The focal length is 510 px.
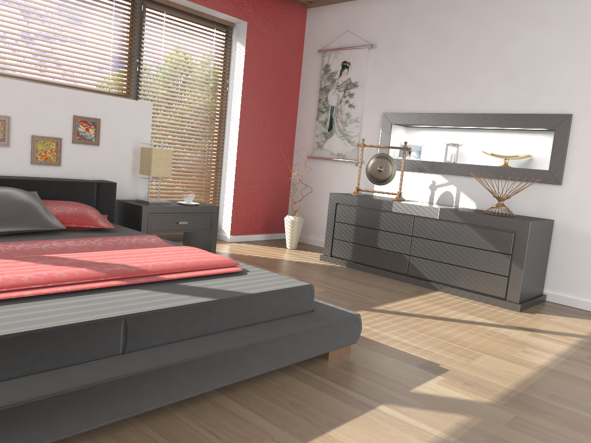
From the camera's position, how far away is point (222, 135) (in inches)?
198

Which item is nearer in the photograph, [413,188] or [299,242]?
[413,188]

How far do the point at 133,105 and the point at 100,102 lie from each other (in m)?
0.27

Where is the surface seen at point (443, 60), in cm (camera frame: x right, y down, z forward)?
(125, -137, 433)

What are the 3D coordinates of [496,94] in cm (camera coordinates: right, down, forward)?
(159, -100, 404)

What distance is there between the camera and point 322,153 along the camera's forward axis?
206 inches

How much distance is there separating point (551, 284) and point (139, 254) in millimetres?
3002

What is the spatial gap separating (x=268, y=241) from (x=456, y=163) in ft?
6.76

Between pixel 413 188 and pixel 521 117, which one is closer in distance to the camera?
pixel 521 117

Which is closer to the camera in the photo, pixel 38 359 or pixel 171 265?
pixel 38 359

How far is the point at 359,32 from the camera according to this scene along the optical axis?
16.1 feet

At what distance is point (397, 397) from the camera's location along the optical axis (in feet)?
6.33

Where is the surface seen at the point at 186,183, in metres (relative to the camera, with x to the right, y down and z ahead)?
(-1.04, -0.36, 4.86)

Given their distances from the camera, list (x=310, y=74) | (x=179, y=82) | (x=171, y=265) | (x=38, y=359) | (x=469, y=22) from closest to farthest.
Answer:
(x=38, y=359) < (x=171, y=265) < (x=469, y=22) < (x=179, y=82) < (x=310, y=74)

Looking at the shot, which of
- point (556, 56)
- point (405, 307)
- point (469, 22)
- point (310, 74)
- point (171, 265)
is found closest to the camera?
point (171, 265)

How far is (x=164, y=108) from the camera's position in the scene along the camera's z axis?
14.8ft

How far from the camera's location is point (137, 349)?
1.67 metres

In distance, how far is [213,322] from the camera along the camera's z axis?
6.16ft

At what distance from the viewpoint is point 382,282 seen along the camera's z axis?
3.87m

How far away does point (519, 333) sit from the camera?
2.90 m

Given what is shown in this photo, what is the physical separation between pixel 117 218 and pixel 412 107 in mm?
2671

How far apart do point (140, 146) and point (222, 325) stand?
2.57 metres

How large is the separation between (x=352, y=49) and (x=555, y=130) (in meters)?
2.07
